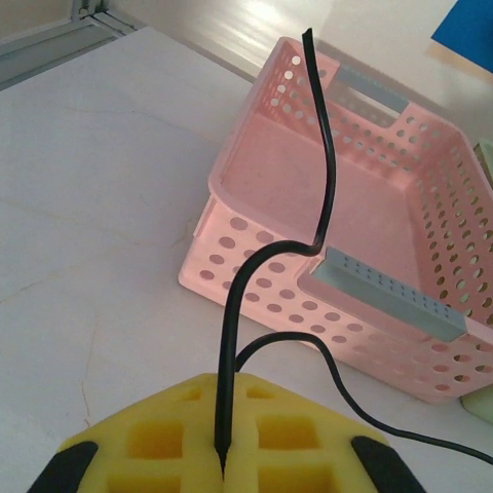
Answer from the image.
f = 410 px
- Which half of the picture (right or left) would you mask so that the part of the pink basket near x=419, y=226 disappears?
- Right.
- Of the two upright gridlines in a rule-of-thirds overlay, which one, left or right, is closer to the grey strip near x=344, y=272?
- Right.
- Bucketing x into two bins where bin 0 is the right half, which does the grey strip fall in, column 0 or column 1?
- Column 0.
